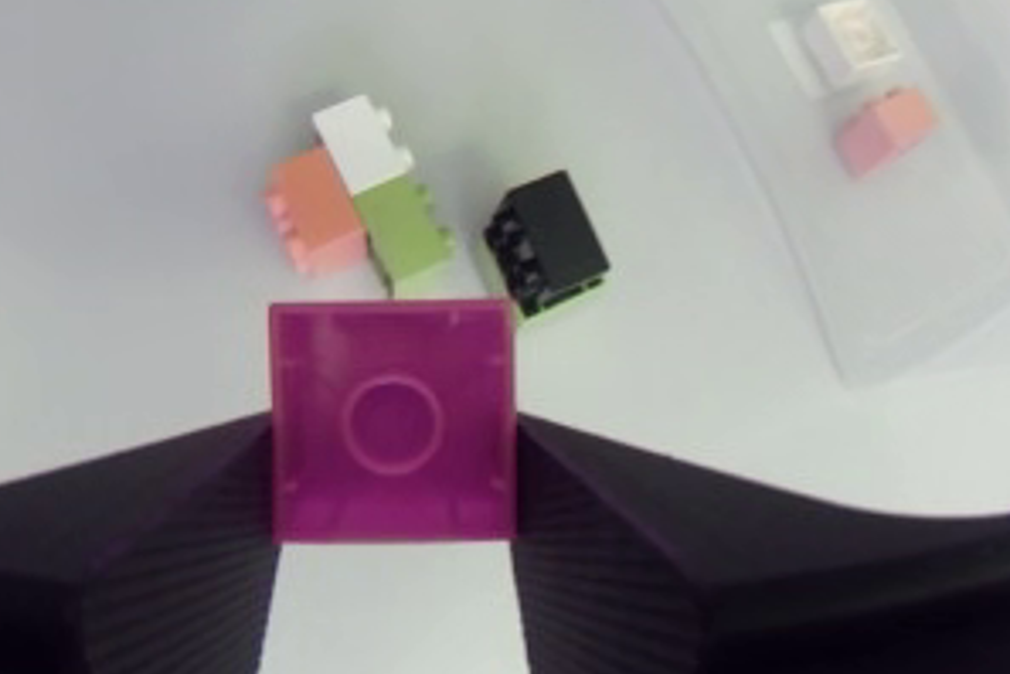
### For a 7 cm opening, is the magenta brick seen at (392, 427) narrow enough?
yes

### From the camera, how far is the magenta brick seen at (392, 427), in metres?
0.095

